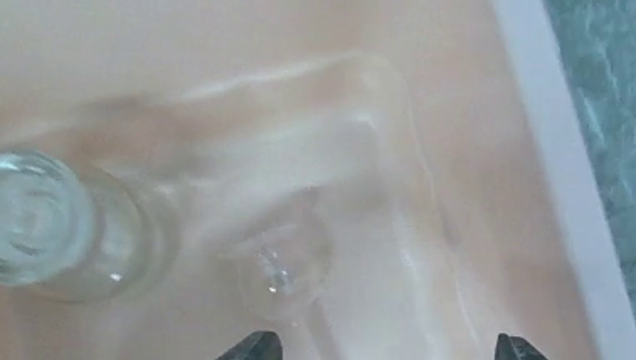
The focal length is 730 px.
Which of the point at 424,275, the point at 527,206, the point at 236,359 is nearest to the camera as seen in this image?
the point at 236,359

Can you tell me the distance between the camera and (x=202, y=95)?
10.93 inches

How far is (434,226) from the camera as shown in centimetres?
28.3

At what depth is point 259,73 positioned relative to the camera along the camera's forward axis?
270mm

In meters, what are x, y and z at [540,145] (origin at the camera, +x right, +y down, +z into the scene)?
(0.049, -0.008, 0.158)

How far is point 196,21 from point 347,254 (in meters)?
0.11

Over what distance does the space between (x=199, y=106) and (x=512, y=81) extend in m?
0.15

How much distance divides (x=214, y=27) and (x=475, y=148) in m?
0.09

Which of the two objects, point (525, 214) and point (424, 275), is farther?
point (424, 275)

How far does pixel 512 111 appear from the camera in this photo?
170mm

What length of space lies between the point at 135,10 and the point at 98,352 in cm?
14.3

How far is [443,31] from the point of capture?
0.672ft

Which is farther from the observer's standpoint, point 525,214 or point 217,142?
point 217,142

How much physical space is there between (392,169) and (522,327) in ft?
0.34

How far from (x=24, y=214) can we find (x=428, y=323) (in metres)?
0.15

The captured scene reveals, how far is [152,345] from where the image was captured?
29.1cm

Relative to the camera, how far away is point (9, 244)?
0.21 metres

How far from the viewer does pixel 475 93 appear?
0.639 feet

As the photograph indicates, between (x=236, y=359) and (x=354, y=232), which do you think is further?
(x=354, y=232)

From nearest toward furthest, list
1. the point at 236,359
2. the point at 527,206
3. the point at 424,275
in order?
the point at 236,359, the point at 527,206, the point at 424,275

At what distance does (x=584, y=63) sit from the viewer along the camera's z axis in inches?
12.23

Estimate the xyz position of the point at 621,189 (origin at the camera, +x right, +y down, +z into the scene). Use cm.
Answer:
(13.0, 0.3, 30.0)

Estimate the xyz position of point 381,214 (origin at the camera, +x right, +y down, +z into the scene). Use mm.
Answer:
(26, 14, 297)
